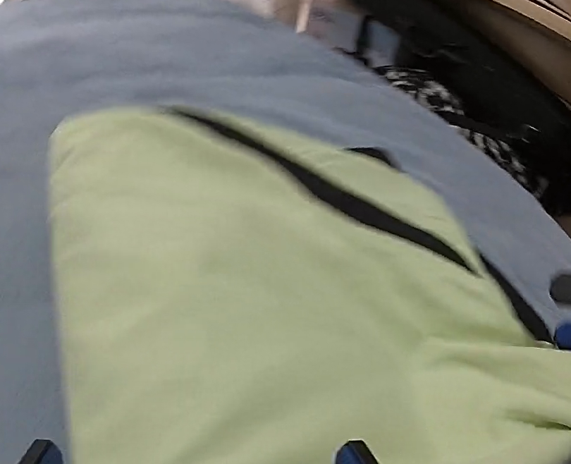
(1) Could you estimate how far the surface at (x=27, y=216) is from the camera (millimeters)?
Solution: 229
(2) How far is the surface at (x=86, y=89) from where the picture was taken (millimeters)?
Solution: 374
(3) what is distance of the surface at (x=39, y=161) to the camera
In millimeters, please.
Solution: 268
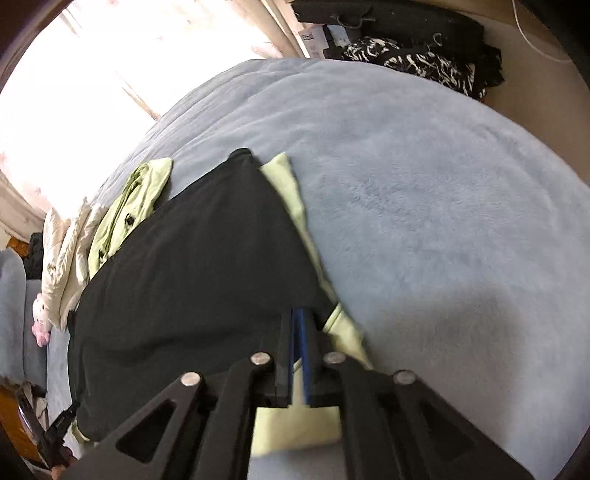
(4) Could you estimate how far the surface at (x=288, y=346) is from the camera (millimeters)?
Solution: 86
(5) How far is the surface at (x=264, y=280) from where the picture was taken (millimeters)?
Solution: 148
(6) what is distance of the surface at (x=447, y=330) to the camera
In millimeters, please.
Solution: 93
